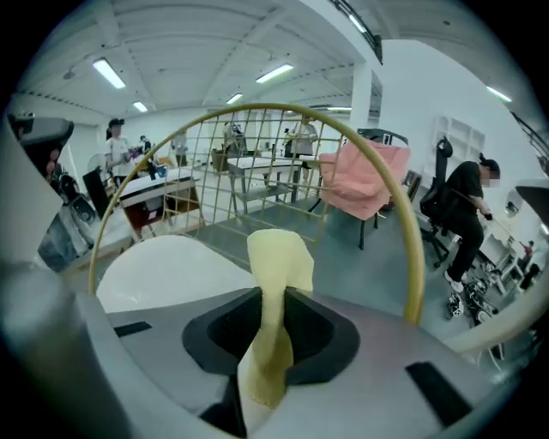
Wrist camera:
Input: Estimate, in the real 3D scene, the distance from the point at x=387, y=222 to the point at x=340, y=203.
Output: 36.1 inches.
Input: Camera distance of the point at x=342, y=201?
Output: 37.8 inches.
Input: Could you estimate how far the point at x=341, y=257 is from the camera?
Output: 34.0 inches.
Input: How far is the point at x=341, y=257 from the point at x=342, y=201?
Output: 17.5 inches.
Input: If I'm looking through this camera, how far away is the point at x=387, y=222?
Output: 50.9 inches.
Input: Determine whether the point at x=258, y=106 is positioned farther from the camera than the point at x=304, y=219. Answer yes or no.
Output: No.
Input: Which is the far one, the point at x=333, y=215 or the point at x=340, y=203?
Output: The point at x=333, y=215.
